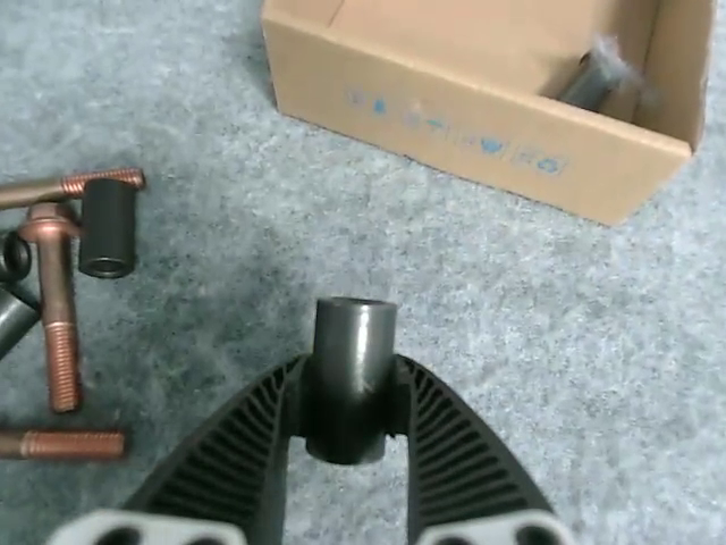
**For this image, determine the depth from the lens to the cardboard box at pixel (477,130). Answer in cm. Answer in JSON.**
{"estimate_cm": 18.5}

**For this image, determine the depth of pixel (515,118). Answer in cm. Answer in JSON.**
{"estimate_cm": 17.4}

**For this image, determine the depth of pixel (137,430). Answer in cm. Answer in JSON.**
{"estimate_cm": 16.7}

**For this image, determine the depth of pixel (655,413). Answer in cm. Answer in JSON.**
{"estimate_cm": 18.1}

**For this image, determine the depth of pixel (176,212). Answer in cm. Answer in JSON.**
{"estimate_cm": 20.0}

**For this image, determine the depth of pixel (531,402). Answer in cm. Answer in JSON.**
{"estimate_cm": 18.0}

